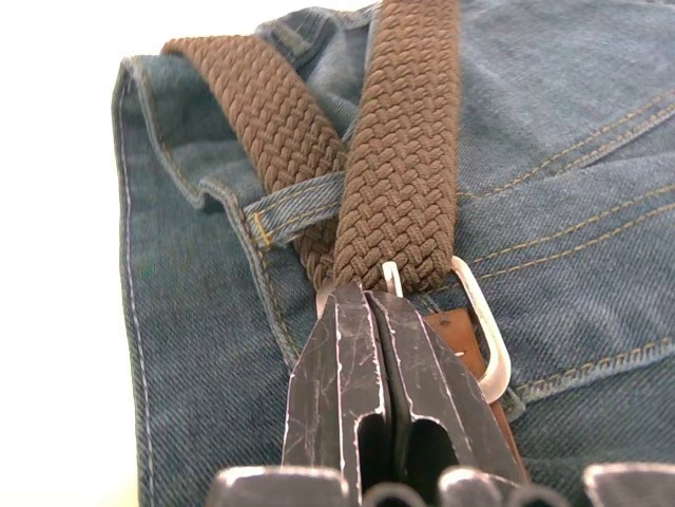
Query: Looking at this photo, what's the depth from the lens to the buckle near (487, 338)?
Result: About 10.4 centimetres
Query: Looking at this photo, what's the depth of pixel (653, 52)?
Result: About 18.0 centimetres
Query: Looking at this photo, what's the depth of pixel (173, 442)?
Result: About 10.6 centimetres
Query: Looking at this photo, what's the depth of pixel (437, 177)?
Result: About 11.6 centimetres
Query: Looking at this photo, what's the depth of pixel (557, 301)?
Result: About 11.5 centimetres
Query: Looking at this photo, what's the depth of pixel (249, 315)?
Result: About 12.5 centimetres
